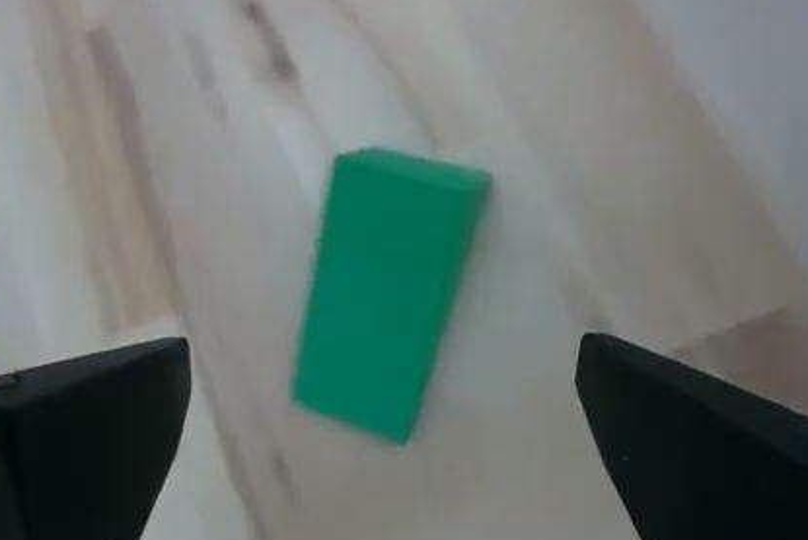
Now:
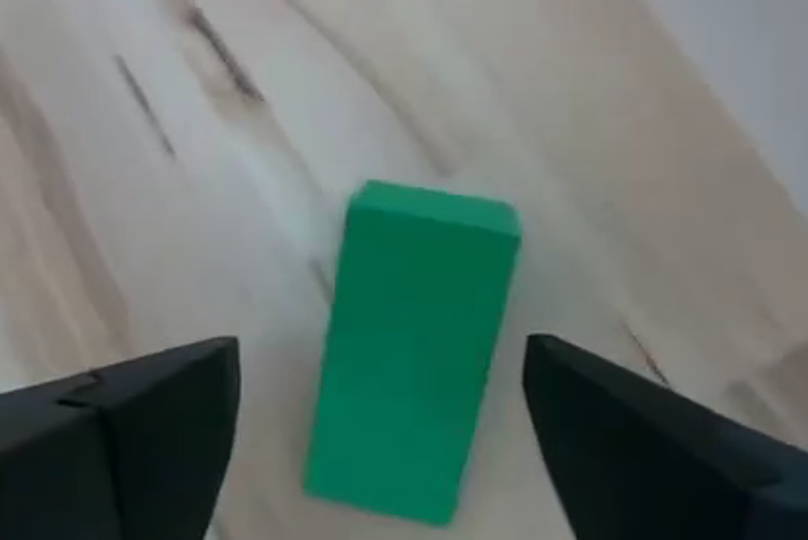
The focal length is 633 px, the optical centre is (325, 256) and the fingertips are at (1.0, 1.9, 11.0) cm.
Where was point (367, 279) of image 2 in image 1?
[345, 217]
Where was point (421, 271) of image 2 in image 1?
[389, 214]
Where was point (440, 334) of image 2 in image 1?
[401, 267]
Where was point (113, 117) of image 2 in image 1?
[181, 88]
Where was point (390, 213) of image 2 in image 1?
[370, 168]
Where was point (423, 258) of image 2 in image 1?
[391, 203]
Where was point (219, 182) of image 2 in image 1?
[254, 143]
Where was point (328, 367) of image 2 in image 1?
[315, 296]
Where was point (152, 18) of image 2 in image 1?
[218, 7]
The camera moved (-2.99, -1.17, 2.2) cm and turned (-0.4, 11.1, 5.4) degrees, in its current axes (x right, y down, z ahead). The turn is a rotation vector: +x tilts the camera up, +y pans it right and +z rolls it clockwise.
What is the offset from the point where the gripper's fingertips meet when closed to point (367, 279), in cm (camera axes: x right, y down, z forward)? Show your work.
In image 1: (345, 217)
Lens distortion: small
Without the rotation = (345, 217) rotated by (0.4, -11.1, -5.4) degrees = (218, 216)
Parallax in x = 218 - 367 = -149 px
Pixels from centre = 218 - 325 = -107 px
Depth = (focal length · move right - pixels from centre · move ahead) / parallax = (633 · (-2.99) - (-107) · 2.2) / (-149) = (-1892.67 - (-235.4)) / (-149) = -1657.27 / (-149) = 11.1 cm
Right of the camera = (x - centre x) · depth / focal length = (367 - 325) · 11.1 / 633 = 0.7 cm
Down from the camera = (y - centre y) · depth / focal length = (279 - 256) · 11.1 / 633 = 0.4 cm
From the fingertips = (right, down, depth) - fingertips = (0.7, 0.4, 11.1) - (1.0, 1.9, 11.0) = (-0.3, -1.5, 0.1) cm
Between the fingers? maybe
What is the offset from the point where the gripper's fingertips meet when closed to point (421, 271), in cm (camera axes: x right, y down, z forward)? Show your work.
In image 1: (389, 214)
Lens distortion: small
Without the rotation = (389, 214) rotated by (0.4, -11.1, -5.4) degrees = (262, 210)
Parallax in x = 262 - 421 = -159 px
Pixels from centre = 262 - 325 = -63 px
Depth = (focal length · move right - pixels from centre · move ahead) / parallax = (633 · (-2.99) - (-63) · 2.2) / (-159) = (-1892.67 - (-138.6)) / (-159) = -1754.07 / (-159) = 11.0 cm
Right of the camera = (x - centre x) · depth / focal length = (421 - 325) · 11.0 / 633 = 1.7 cm
Down from the camera = (y - centre y) · depth / focal length = (271 - 256) · 11.0 / 633 = 0.3 cm
From the fingertips = (right, down, depth) - fingertips = (1.7, 0.3, 11.0) - (1.0, 1.9, 11.0) = (0.7, -1.6, 0.0) cm
Between the fingers? maybe
